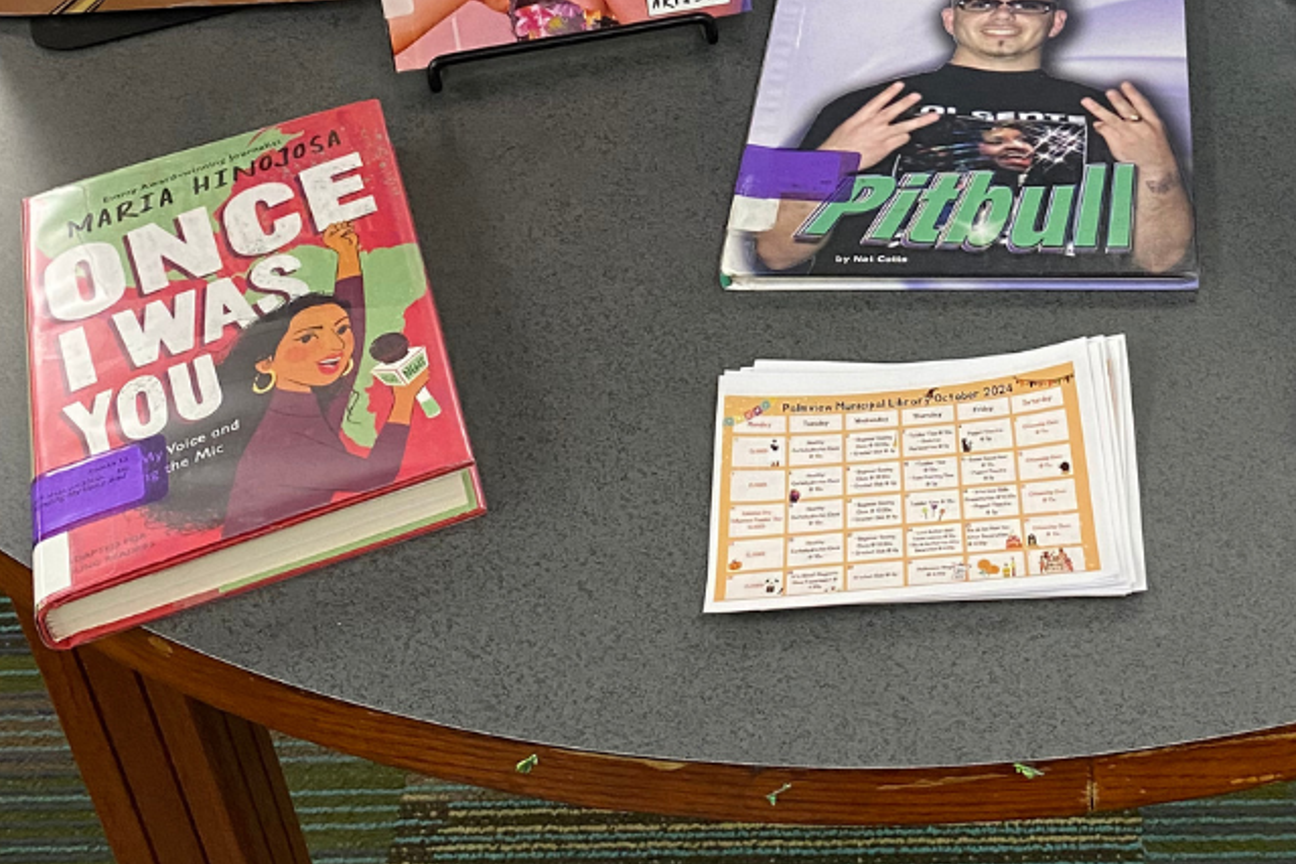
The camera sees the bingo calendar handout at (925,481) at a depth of 126.7 centimeters.
